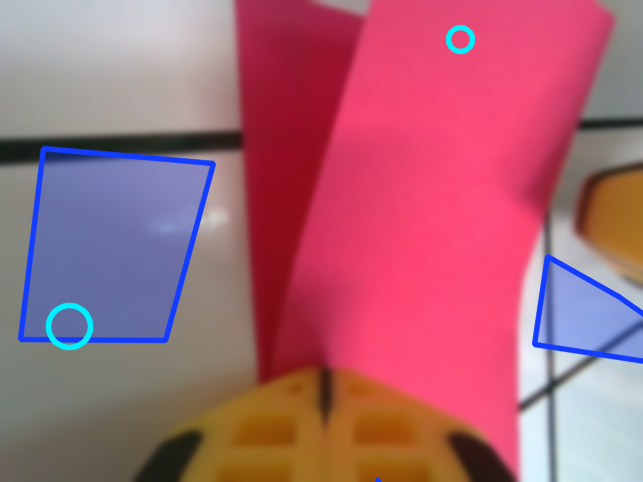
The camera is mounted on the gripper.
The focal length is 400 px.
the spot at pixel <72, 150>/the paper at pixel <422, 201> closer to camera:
spot at pixel <72, 150>
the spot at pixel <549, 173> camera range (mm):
141
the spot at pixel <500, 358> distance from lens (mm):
134
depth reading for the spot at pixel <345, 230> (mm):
95
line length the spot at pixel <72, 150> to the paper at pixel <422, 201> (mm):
81
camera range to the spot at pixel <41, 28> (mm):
63
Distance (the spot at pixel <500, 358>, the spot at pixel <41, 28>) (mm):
148
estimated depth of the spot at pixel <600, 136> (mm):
163
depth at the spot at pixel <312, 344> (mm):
93
